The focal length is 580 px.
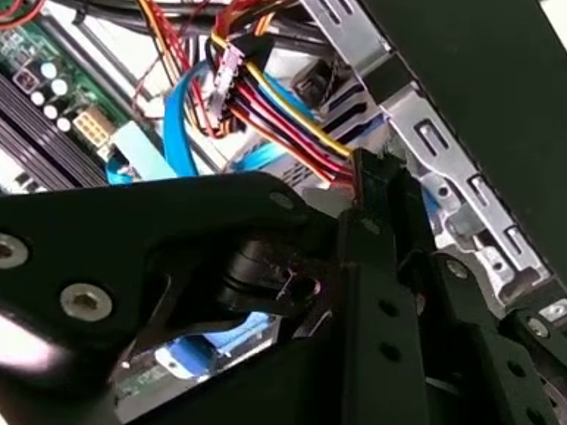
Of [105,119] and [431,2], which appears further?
[105,119]

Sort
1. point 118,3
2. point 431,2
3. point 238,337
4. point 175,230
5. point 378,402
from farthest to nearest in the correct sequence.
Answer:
1. point 118,3
2. point 238,337
3. point 431,2
4. point 175,230
5. point 378,402

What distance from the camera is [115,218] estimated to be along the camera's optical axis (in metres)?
0.089

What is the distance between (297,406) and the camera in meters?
0.076

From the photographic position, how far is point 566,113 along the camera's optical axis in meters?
0.157

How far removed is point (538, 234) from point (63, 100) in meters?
0.266

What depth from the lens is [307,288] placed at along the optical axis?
117 mm

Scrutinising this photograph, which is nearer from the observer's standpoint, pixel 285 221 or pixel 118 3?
pixel 285 221

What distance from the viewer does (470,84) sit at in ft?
0.512

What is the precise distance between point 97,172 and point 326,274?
266 mm

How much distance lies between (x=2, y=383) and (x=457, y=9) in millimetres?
131

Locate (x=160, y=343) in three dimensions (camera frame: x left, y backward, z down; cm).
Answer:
(2.1, -10.3, 2.3)

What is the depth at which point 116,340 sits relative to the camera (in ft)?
0.234

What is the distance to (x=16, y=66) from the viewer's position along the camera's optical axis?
331 millimetres

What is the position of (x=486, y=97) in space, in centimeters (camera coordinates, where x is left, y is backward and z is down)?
(-5.6, -15.7, -3.2)

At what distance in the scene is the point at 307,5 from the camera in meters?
0.156

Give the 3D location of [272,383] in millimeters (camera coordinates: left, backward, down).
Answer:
(1, -78, 23)

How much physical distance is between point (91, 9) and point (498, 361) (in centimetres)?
25.0

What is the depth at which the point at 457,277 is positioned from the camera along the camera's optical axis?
120mm

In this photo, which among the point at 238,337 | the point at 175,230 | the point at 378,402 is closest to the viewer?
the point at 378,402

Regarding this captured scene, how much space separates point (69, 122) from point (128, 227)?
10.85 inches

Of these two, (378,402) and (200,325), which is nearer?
(378,402)
